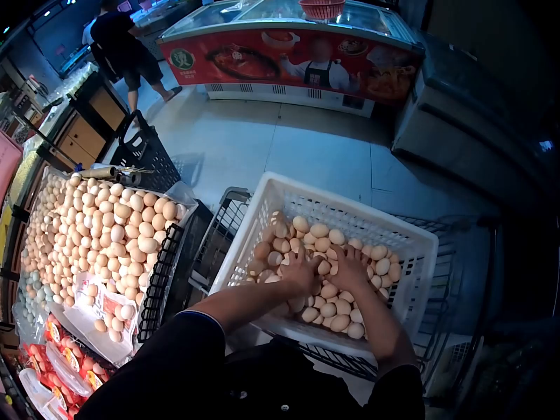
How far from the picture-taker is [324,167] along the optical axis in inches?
57.15

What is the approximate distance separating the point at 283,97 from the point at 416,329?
1795mm

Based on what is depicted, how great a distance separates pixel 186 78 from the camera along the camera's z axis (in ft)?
4.75

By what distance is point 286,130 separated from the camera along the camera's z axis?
1.65m

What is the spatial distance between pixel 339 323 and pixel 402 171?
4.260ft

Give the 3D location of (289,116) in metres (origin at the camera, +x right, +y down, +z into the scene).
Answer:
(0.087, -0.782, 1.693)

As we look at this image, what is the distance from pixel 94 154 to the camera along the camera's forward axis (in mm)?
1507

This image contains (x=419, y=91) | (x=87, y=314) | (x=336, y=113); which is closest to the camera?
(x=87, y=314)

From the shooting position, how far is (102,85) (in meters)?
1.35

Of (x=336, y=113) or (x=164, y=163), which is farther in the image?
(x=336, y=113)

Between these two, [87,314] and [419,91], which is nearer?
[87,314]

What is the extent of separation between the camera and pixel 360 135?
1.58 m

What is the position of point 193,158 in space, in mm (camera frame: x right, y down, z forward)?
(-691, -410, 1591)

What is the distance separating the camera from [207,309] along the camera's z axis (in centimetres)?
25.2

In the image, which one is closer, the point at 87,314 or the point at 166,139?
the point at 87,314

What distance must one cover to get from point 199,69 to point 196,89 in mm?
635

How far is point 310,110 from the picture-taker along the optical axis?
5.665 feet

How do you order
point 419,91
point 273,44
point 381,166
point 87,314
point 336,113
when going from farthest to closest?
1. point 336,113
2. point 381,166
3. point 273,44
4. point 419,91
5. point 87,314

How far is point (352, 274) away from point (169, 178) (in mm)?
1290

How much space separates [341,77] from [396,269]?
125.2 centimetres

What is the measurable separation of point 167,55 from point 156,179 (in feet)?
3.51

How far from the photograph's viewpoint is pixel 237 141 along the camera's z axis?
1653mm

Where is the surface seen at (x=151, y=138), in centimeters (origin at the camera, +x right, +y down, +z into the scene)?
(-70.2, -39.5, 98.8)
